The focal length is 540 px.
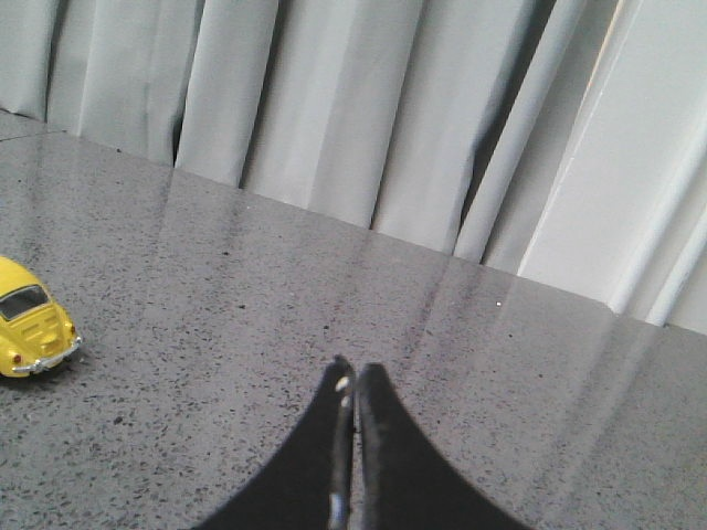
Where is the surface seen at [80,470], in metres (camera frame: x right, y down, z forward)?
(-0.107, 0.084, 0.210)

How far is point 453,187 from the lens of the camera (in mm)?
646

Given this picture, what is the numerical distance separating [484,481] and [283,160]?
18.13 inches

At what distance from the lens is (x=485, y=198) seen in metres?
0.648

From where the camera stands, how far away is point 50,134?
2.012ft

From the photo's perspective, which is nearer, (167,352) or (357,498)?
(357,498)

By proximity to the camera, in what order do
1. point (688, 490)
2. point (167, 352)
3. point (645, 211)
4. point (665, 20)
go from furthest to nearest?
point (645, 211)
point (665, 20)
point (688, 490)
point (167, 352)

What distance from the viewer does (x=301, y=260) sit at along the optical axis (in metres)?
0.490

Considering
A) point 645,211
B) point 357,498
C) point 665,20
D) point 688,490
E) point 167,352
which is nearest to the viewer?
point 357,498

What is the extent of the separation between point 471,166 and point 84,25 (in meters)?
0.473

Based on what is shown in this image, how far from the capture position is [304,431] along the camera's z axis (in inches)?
3.31

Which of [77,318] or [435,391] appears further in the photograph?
[435,391]

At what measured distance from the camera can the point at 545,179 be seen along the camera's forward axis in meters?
0.639

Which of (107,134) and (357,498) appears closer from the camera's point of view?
(357,498)

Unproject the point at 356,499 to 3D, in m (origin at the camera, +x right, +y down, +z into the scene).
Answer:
(0.000, 0.045, 0.099)

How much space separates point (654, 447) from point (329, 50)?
48.6cm

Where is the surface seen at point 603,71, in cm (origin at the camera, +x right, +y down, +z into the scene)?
(26.7, -19.8, 59.4)

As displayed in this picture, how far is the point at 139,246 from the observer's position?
0.413m

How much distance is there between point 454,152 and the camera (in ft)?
2.081

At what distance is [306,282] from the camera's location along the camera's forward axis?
1.473ft

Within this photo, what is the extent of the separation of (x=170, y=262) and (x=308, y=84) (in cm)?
30.6

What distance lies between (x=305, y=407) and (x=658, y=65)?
0.536 meters

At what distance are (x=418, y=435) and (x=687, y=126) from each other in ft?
2.102
